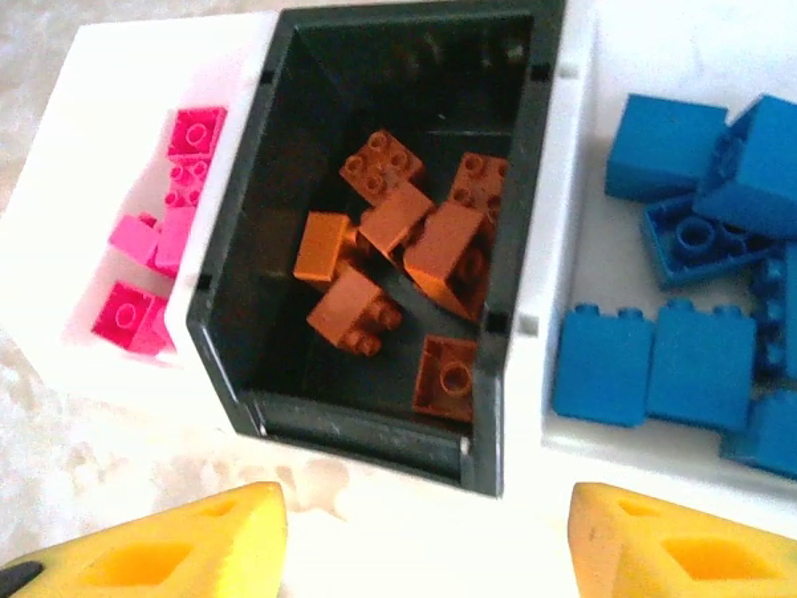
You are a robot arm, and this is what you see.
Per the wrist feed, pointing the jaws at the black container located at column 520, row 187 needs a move up.
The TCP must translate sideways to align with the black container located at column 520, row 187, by 3.1 centimetres right.
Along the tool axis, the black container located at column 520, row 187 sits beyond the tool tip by 10.1 centimetres.
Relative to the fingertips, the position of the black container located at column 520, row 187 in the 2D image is higher.
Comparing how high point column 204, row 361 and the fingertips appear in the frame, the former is higher.
